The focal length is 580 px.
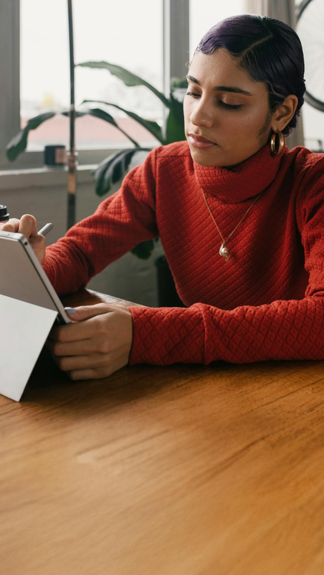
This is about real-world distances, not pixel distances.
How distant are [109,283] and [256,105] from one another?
158 centimetres

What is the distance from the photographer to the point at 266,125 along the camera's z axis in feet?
3.47

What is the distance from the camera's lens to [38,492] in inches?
20.3

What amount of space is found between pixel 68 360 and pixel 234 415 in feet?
0.74

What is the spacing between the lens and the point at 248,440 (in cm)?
61

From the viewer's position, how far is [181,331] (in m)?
0.81

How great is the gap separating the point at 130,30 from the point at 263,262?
1838 millimetres

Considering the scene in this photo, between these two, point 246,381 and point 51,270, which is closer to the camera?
point 246,381

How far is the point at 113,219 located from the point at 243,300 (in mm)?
342

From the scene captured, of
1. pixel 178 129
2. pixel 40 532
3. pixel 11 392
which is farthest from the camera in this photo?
pixel 178 129

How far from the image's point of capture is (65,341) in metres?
0.75

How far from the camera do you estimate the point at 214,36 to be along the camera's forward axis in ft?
3.30

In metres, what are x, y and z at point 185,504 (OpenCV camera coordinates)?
(0.02, 0.19, 0.50)

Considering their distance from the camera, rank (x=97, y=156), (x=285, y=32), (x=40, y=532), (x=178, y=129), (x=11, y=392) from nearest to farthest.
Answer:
(x=40, y=532)
(x=11, y=392)
(x=285, y=32)
(x=178, y=129)
(x=97, y=156)

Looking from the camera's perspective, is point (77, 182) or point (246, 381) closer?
point (246, 381)

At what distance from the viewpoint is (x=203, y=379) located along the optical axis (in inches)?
30.0

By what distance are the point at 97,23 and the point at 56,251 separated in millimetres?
1689

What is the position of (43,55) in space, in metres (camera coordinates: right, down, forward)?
(-0.46, -0.89, 2.25)

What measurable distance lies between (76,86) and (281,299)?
167 cm

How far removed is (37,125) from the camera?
1.91m

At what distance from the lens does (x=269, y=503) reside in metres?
0.50

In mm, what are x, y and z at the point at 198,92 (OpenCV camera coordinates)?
(64, -344, 1023)

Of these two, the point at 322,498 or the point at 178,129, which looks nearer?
the point at 322,498
